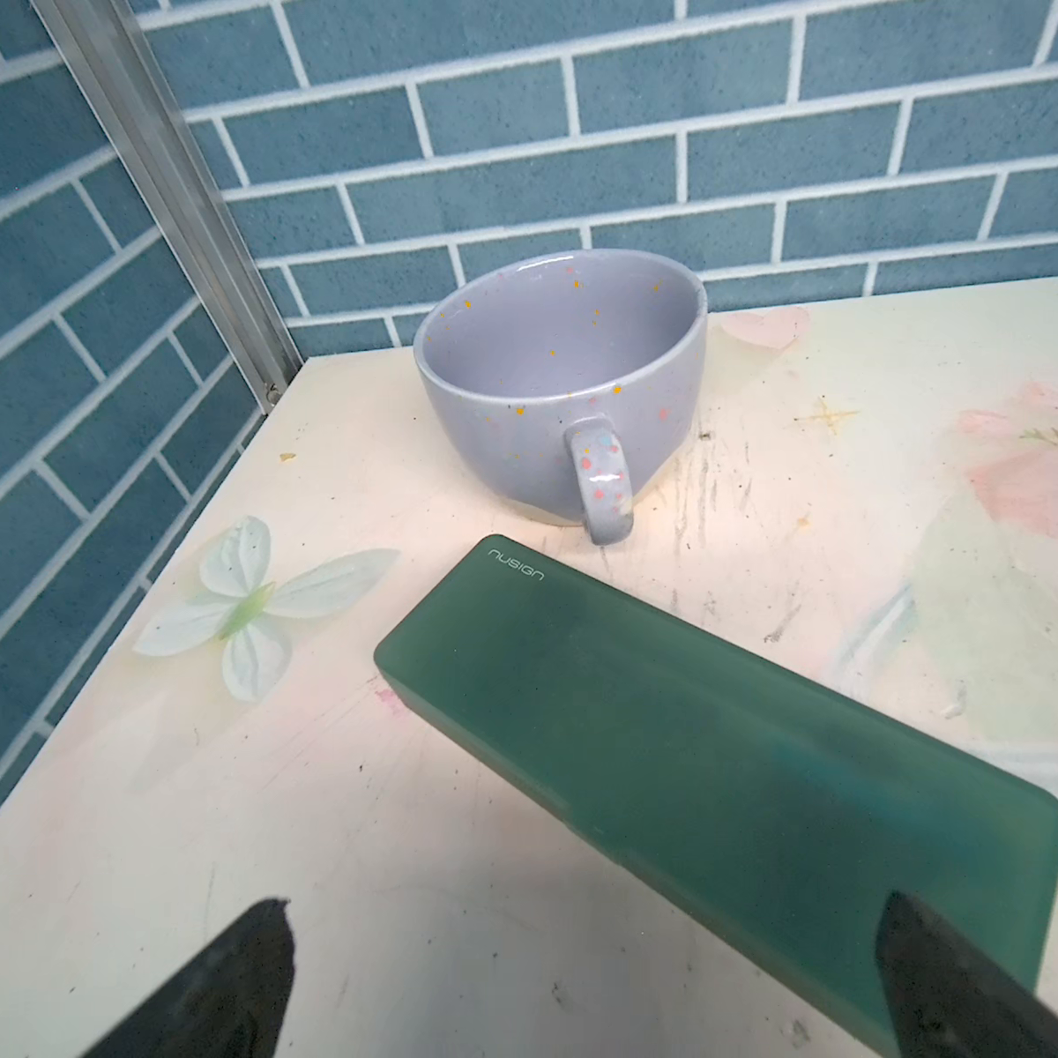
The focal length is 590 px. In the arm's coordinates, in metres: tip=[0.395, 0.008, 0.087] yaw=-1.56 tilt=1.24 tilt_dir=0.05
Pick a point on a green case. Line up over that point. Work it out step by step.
Green case: pixel (780, 806)
Where the gripper would land: (625, 996)
Offset right in the picture ~ 0.046 m
Offset up in the picture ~ 0.039 m
Picture right, in the arm's axes = (cos(yaw), sin(yaw)) = (cos(-1.56), sin(-1.56)) = (0.011, -1.000)
Picture up, in the arm's axes = (-sin(yaw), cos(yaw)) = (1.000, 0.011)
Move = offset right * picture right + offset up * picture up = 0.046 * (0.011, -1.000) + 0.039 * (1.000, 0.011) = (0.040, -0.046) m
Goal = tip + move = (0.395, 0.008) + (0.040, -0.046) = (0.435, -0.038) m
Length of the move = sqrt(0.040**2 + (-0.046)**2) = 0.061 m
Already lined up (within 0.02 m)? 0.061 >= 0.02, so no
